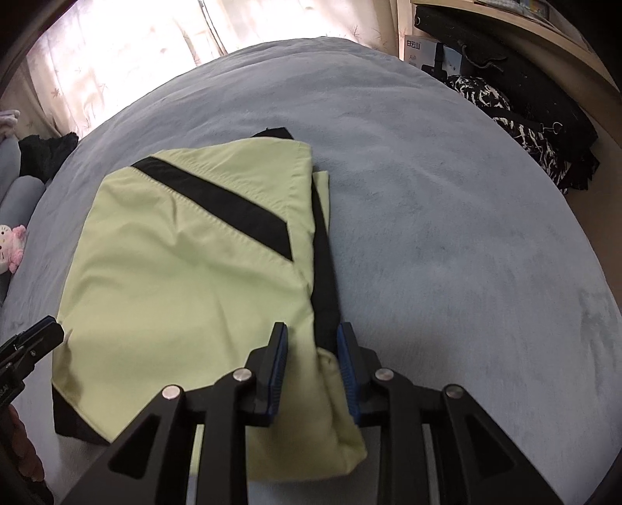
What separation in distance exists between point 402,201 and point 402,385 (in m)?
0.163

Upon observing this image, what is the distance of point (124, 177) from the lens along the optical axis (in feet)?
0.646

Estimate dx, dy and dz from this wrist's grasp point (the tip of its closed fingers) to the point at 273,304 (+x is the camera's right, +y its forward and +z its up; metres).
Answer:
(-0.024, 0.009, 0.015)

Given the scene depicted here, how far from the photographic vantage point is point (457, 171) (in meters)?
0.201

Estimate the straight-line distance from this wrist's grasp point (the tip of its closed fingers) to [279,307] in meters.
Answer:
0.025

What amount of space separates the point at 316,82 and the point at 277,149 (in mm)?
276

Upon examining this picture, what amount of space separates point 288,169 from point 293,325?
13.4 cm

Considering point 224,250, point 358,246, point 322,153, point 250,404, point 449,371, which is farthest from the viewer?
point 322,153

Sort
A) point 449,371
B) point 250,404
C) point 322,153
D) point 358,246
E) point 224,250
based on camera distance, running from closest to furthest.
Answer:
point 250,404
point 449,371
point 224,250
point 358,246
point 322,153

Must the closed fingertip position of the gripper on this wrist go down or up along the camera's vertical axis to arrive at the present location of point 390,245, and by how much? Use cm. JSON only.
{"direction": "up", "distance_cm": 5.3}

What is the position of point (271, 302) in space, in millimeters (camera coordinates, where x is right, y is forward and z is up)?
(-24, 139, -21)

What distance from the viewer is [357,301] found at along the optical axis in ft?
0.509

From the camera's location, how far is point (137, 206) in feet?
0.588

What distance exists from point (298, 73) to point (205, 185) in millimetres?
397

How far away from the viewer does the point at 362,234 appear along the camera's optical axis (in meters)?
0.180

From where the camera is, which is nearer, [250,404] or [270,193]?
[250,404]

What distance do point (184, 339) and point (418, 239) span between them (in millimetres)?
181

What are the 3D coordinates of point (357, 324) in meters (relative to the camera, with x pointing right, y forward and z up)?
(0.029, 0.147, -0.036)

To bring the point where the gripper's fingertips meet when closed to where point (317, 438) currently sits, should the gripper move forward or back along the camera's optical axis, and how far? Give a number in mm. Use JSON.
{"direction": "back", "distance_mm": 32}

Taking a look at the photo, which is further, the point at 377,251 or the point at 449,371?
the point at 377,251

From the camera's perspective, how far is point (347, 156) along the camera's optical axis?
0.748ft

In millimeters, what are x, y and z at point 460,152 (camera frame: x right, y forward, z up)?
(175, 217, 137)

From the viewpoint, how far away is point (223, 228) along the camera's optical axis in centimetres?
16.5

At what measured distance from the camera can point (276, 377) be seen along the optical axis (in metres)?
0.084

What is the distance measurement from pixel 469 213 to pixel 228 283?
0.206m

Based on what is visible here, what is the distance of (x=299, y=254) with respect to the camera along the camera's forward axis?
0.154 meters

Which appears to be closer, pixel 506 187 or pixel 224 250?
pixel 224 250
